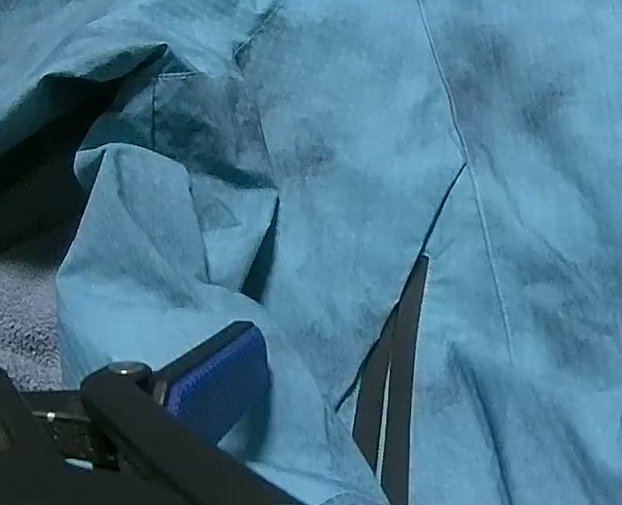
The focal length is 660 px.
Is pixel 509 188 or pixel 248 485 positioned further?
pixel 509 188

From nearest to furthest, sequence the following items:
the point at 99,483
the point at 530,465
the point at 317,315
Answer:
the point at 99,483 < the point at 530,465 < the point at 317,315

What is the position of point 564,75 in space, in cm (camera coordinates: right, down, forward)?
(10.9, -7.7, 26.4)

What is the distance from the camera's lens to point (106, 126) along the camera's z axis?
266mm

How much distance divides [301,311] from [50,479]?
0.173 meters

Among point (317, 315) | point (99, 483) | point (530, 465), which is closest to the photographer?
point (99, 483)

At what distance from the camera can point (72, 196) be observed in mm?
281

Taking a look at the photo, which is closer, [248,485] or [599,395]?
[248,485]

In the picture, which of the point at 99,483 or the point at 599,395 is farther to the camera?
the point at 599,395

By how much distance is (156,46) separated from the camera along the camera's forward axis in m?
0.263

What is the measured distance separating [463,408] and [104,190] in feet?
0.434

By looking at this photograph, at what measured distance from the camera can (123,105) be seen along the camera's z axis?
0.869 ft

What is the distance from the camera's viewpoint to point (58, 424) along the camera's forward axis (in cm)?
9.8

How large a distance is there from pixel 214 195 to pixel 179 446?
179 millimetres

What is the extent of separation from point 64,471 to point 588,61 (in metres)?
0.268

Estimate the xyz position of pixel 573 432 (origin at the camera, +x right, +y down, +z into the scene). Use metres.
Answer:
(0.077, 0.057, 0.185)

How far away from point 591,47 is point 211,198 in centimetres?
17.9

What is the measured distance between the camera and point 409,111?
0.278m

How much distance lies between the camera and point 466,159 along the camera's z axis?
0.260 metres

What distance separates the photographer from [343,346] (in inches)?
9.11

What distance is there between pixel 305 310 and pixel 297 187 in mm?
55

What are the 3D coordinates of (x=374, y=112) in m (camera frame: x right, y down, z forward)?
(0.027, -0.061, 0.281)

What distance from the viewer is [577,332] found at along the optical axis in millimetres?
207
